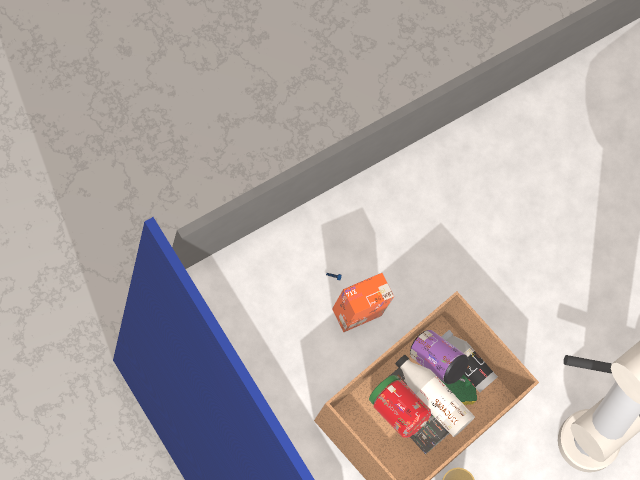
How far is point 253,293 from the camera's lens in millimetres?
4823

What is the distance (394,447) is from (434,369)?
0.657ft

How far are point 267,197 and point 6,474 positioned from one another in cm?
110.2

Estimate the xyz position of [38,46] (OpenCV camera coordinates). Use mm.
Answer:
(-710, -488, 5592)

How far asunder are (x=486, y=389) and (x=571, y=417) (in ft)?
0.635

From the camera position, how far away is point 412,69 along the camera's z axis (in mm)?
5720

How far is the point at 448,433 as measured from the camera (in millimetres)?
4713

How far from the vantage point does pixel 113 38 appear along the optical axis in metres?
5.627

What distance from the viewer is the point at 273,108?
18.483ft

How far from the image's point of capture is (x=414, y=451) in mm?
4769

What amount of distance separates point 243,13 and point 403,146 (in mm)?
919

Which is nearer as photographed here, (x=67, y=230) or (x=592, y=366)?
(x=592, y=366)

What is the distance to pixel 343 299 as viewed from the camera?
471.7cm

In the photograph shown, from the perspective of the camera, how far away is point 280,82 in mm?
5657

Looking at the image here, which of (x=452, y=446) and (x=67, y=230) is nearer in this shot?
(x=452, y=446)

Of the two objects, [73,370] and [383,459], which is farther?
[73,370]

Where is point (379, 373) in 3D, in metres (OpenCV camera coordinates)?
(0.129, 0.290, 4.808)

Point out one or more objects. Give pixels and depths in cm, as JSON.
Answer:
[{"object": "bottle", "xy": [436, 396], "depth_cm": 464.3}]
